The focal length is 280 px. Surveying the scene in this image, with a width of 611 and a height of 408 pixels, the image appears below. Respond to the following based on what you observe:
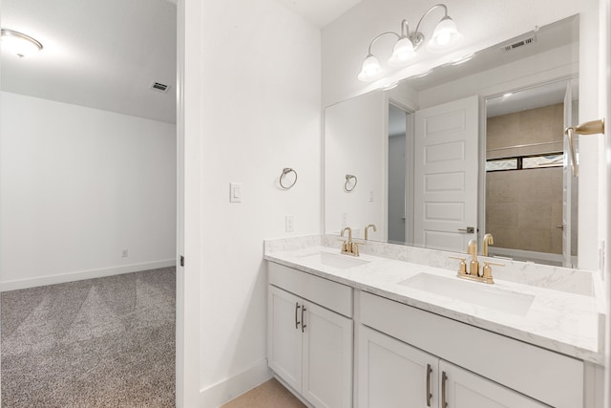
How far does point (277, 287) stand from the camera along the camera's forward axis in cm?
176

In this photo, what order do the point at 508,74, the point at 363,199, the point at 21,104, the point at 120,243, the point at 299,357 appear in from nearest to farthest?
the point at 508,74, the point at 299,357, the point at 363,199, the point at 21,104, the point at 120,243

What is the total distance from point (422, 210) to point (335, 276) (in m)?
0.72

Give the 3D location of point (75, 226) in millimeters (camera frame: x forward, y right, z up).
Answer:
(3957, -3302, -330)

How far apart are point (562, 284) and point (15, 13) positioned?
3680 mm

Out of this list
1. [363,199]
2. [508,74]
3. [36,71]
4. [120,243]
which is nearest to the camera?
[508,74]

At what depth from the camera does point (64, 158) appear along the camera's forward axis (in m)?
3.85

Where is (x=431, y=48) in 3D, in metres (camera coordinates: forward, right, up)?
(1.48, 0.68, 0.84)

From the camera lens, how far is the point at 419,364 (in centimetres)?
104

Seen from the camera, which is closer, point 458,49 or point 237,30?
point 458,49

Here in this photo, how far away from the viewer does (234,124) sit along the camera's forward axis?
170 centimetres

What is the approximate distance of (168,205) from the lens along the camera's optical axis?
15.8ft

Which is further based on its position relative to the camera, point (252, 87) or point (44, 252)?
point (44, 252)

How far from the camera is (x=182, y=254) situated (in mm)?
1486

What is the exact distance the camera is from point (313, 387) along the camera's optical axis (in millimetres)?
1477

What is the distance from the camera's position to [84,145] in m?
3.99

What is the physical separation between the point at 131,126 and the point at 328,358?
4.63 meters

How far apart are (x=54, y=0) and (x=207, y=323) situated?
235 centimetres

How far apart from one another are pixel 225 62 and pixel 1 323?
3.23 m

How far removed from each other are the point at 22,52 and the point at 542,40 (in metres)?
3.73

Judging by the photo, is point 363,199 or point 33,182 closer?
point 363,199

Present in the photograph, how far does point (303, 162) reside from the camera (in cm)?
206

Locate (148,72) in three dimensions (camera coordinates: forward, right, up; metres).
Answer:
(2.89, -1.65, 1.38)
